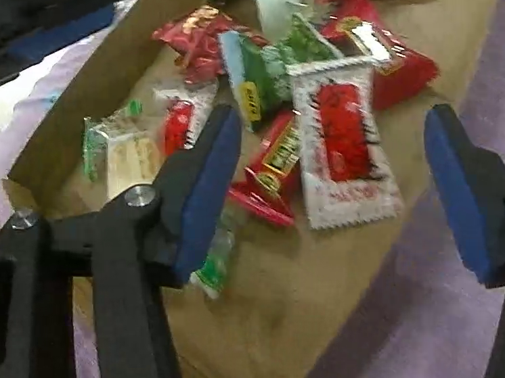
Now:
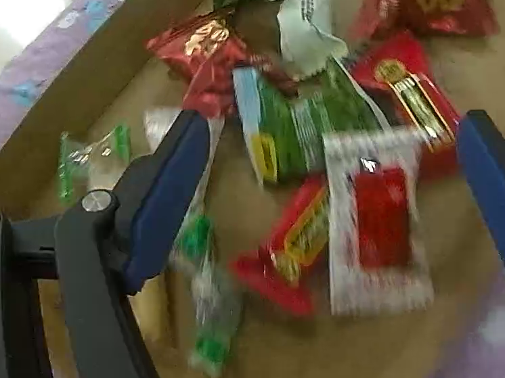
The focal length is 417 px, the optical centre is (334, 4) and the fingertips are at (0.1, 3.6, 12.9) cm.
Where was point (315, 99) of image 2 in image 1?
[282, 42]
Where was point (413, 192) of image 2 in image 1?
[367, 106]
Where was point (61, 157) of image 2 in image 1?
[84, 137]
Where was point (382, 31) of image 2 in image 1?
out of view
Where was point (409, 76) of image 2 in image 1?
[363, 24]
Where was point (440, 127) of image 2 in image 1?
[389, 55]
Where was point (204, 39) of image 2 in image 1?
[198, 19]
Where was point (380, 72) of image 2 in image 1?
[341, 26]
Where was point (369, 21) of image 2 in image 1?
out of view
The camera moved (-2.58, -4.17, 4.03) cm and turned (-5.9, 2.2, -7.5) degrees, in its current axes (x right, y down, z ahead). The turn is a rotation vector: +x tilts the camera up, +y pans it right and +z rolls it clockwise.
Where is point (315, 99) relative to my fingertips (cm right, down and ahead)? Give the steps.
Match in image 1: (282, 42)
Lens distortion: small
Without the rotation = (282, 42) rotated by (5.9, -2.2, 7.5) degrees = (264, -9)
Parallax in y = -9 - 99 = -108 px
Pixels from centre = -9 - 4 = -13 px
Depth = (focal length * move down - pixels from centre * move ahead) / parallax = (417 * (-4.17) - (-13) * 4.03) / (-108) = (-1738.89 - (-52.39)) / (-108) = -1686.5 / (-108) = 15.6 cm
Right of the camera = (x - centre x) * depth / focal length = (315 - 334) * 15.6 / 417 = -0.7 cm
Down from the camera = (y - centre y) * depth / focal length = (99 - 4) * 15.6 / 417 = 3.6 cm
Offset = (right, down, depth) - fingertips = (-0.7, 3.6, 15.6) - (0.1, 3.6, 12.9) = (-0.8, 0.0, 2.7) cm
Between the fingers? no
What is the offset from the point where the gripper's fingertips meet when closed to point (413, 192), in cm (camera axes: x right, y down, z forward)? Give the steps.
Match in image 1: (367, 106)
Lens distortion: too large to triangulate
Depth by eye: about 13.8 cm
Right of the camera: about 2.9 cm
Down from the camera: about 6.8 cm
Offset = (right, down, depth) - fingertips = (2.9, 6.8, 13.8) - (0.1, 3.6, 12.9) = (2.8, 3.2, 0.9) cm
Between the fingers? no
